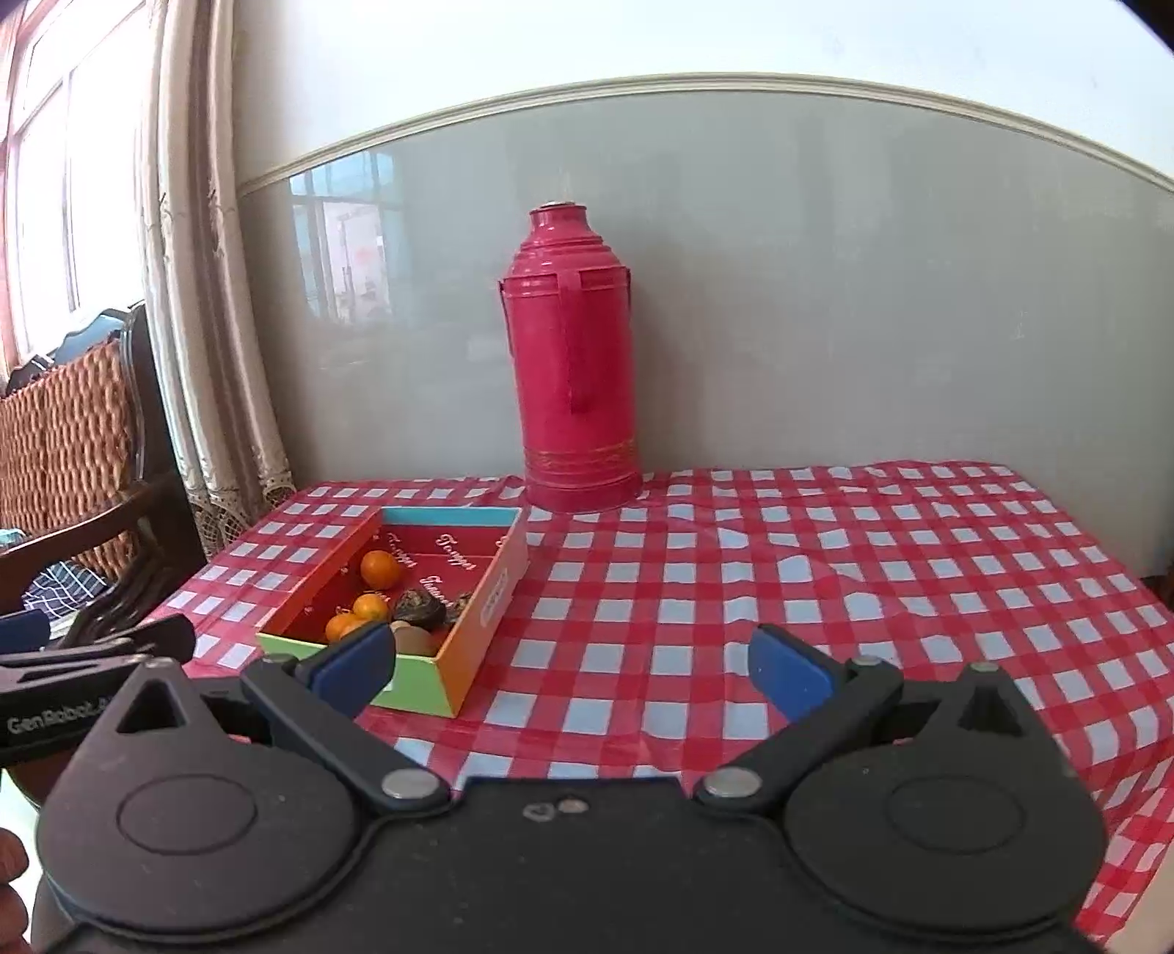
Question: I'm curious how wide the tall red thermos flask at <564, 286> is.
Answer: Width-wise, the tall red thermos flask at <564, 286> comes in at 13.7 cm.

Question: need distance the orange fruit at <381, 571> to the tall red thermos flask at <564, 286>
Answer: The real-world distance between the orange fruit at <381, 571> and the tall red thermos flask at <564, 286> is approximately 33.9 cm.

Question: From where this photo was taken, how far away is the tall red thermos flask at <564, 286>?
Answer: Measured from the camera, the tall red thermos flask at <564, 286> is 52.8 cm away.

